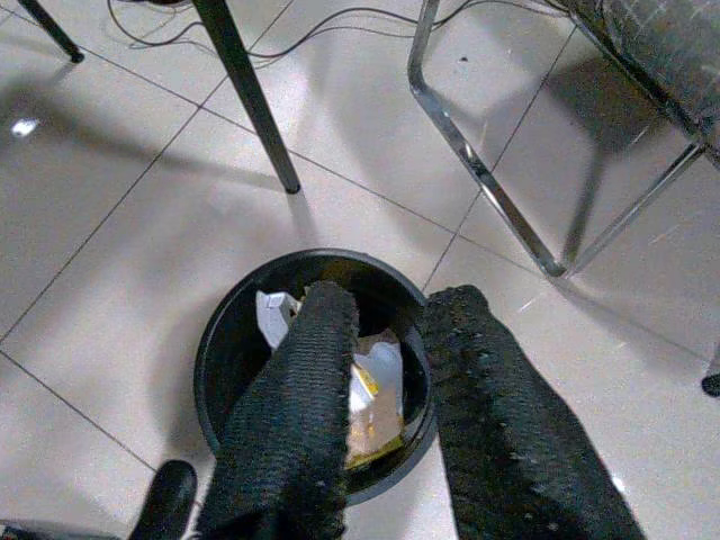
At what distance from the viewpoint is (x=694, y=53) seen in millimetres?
336

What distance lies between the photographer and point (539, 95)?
0.806m

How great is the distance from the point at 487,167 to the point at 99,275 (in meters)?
0.668

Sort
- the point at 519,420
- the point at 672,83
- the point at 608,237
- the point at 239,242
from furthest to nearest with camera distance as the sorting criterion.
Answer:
1. the point at 239,242
2. the point at 608,237
3. the point at 672,83
4. the point at 519,420

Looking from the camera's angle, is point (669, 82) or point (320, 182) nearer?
point (669, 82)

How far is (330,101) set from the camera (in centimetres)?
83.4

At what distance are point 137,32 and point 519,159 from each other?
2.629ft

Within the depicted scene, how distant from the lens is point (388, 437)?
0.475m

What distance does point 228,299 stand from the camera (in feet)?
1.510

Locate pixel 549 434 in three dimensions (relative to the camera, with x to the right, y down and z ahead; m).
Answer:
(0.026, 0.023, 0.061)

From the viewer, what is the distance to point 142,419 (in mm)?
662

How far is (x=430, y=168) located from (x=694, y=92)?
1.475 feet

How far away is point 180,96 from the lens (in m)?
0.868

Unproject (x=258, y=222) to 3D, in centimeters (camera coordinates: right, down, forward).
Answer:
(-16.6, -7.0, 76.2)

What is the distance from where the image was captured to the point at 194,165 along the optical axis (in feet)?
2.659

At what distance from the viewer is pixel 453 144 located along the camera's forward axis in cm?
78.0

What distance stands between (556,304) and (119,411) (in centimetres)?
66.2

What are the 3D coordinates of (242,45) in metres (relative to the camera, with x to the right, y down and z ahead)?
(-0.125, -0.237, 0.495)

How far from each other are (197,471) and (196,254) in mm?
328

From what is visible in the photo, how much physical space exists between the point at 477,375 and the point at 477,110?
0.811 meters

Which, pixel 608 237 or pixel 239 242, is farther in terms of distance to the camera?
pixel 239 242

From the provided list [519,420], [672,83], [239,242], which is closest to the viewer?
[519,420]

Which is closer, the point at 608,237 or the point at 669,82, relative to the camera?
the point at 669,82
